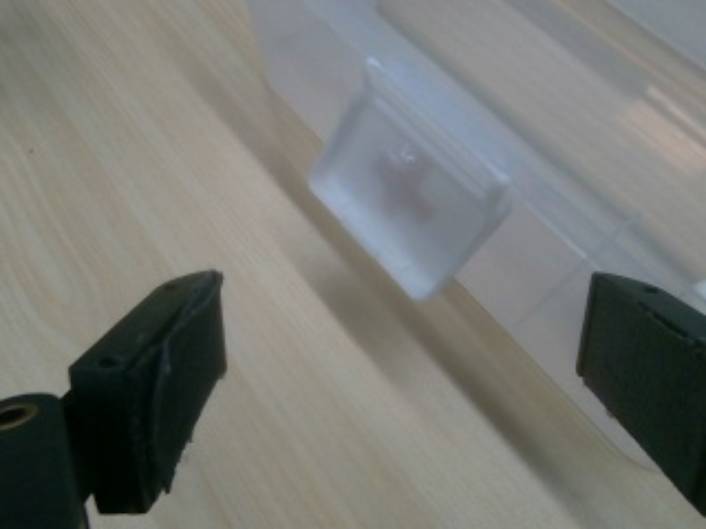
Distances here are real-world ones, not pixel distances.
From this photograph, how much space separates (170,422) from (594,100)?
28.9 cm

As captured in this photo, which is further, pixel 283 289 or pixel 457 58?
pixel 457 58

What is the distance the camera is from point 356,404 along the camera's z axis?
0.677 ft

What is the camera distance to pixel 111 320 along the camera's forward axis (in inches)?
8.62

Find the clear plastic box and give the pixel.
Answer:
(596, 144)

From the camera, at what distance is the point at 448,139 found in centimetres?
14.1

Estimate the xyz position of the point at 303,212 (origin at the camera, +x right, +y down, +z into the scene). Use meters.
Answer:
(-0.025, -0.026, 0.243)

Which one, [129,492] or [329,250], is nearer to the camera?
[129,492]

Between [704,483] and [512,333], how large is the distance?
0.152m

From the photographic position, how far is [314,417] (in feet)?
0.669

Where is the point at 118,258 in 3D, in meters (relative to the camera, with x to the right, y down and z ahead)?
(-0.113, -0.003, 0.231)

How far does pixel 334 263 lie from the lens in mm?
233

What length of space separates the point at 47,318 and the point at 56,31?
185mm

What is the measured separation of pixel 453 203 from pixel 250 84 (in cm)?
17.4

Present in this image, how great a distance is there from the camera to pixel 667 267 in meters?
0.235

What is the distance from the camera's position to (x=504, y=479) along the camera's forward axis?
0.642ft

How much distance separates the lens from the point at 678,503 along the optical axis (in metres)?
0.193

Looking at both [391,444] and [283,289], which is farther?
[283,289]
